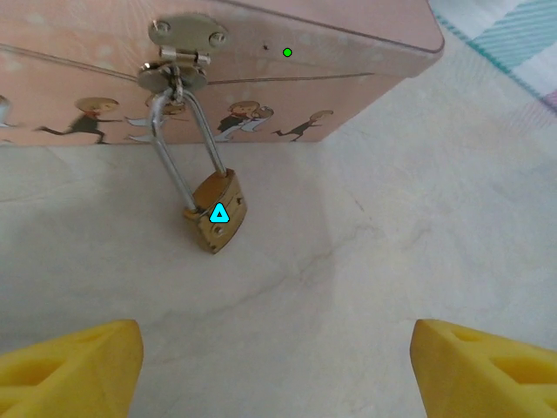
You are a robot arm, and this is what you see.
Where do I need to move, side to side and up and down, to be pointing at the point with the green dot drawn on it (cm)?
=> The lateral and vertical move bringing the gripper in line with the point with the green dot drawn on it is 0.4 centimetres to the right and 7.0 centimetres up.
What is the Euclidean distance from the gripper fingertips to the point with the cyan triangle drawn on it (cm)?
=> The gap between the jaw tips and the point with the cyan triangle drawn on it is about 6.5 centimetres.
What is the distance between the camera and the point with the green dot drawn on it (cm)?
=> Looking through the camera, the point with the green dot drawn on it is about 11.6 centimetres away.
